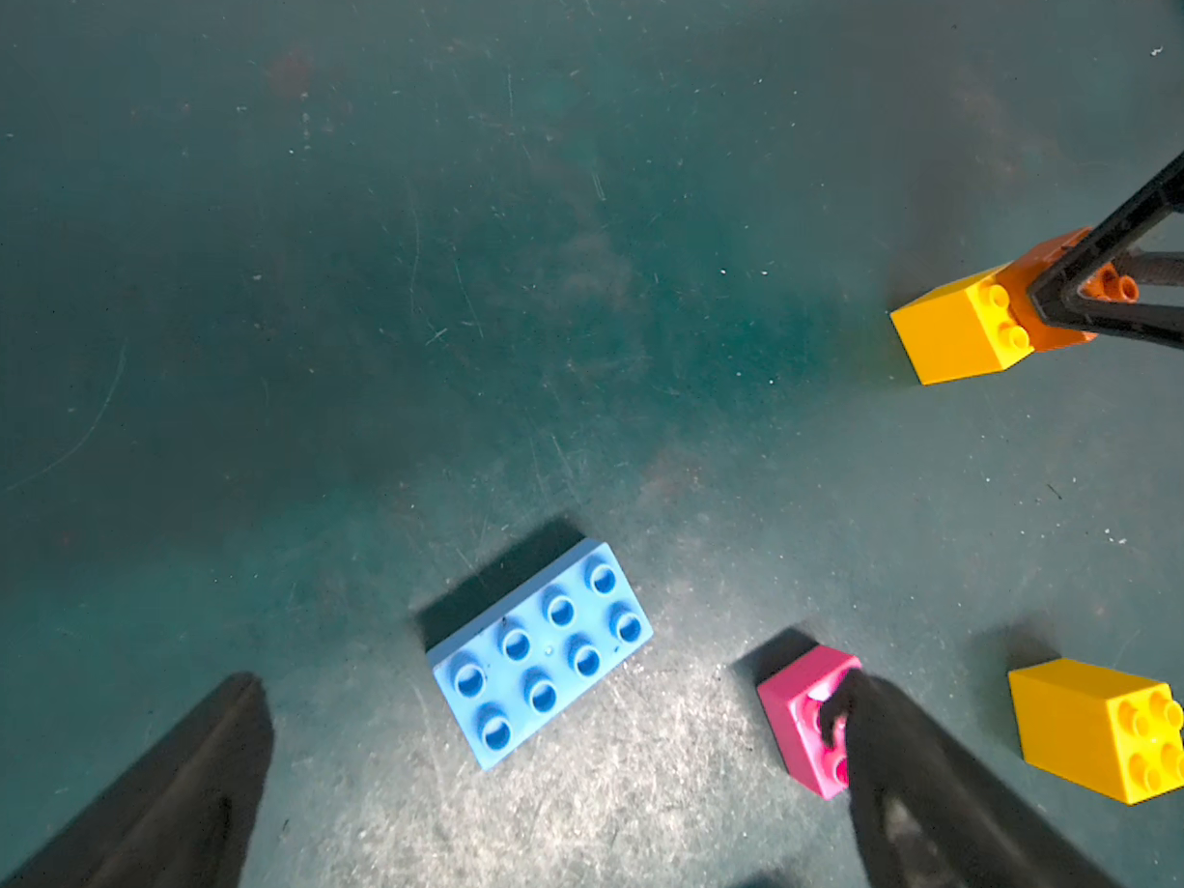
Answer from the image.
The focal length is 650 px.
1. How about the long blue plastic brick at column 566, row 627, does it exceed 0.9 inches across?
Options: Yes | No
Yes
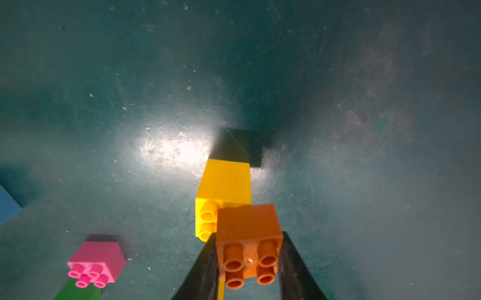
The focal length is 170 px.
2. How about the orange square brick at column 249, row 238, does it exceed 0.5 inches across?
Options: No | Yes
Yes
